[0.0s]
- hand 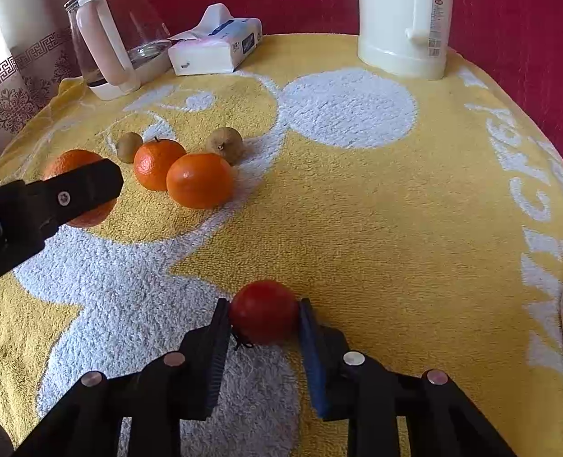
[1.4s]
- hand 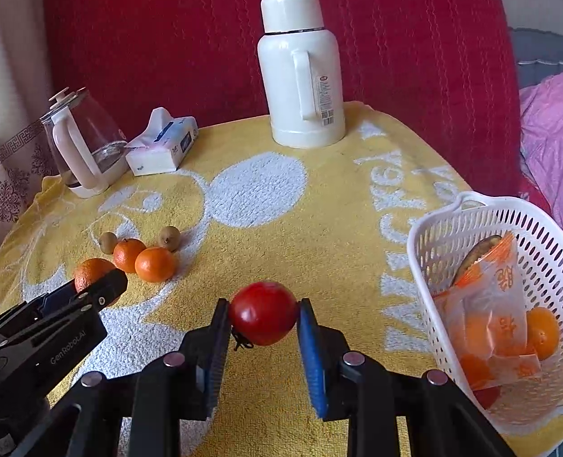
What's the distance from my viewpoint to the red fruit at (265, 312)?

Approx. 107 mm

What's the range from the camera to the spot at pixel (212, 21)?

Approx. 640 mm

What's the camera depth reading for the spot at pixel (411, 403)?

Approx. 63 mm

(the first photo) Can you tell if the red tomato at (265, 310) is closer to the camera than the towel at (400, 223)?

Yes

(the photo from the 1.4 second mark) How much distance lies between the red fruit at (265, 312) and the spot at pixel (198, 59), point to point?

Approx. 837 mm

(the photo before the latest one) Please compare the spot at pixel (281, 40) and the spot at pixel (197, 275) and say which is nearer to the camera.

The spot at pixel (197, 275)

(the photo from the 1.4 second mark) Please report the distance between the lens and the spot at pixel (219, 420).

Approx. 157 mm

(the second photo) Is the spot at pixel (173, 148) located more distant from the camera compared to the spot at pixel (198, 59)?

No

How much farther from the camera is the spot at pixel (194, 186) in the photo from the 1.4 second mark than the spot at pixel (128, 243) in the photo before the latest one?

215 mm

